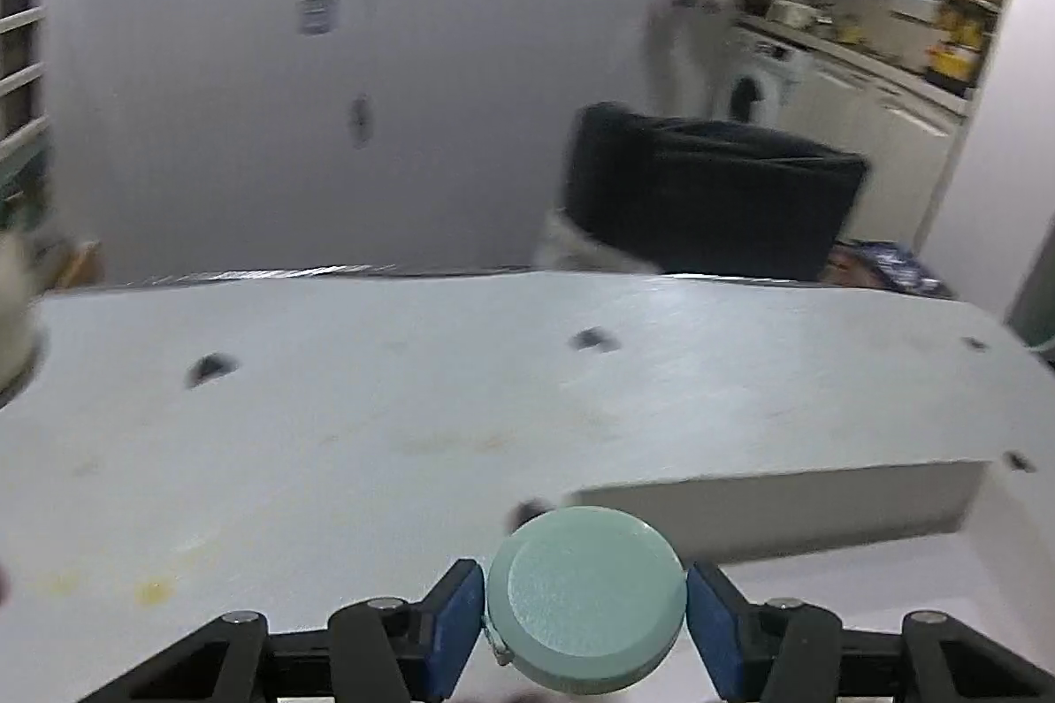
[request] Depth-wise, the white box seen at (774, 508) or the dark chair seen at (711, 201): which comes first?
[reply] the white box
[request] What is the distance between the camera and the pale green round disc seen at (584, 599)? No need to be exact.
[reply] 5 inches
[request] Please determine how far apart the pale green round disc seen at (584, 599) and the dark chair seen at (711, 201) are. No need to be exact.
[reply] 25 inches
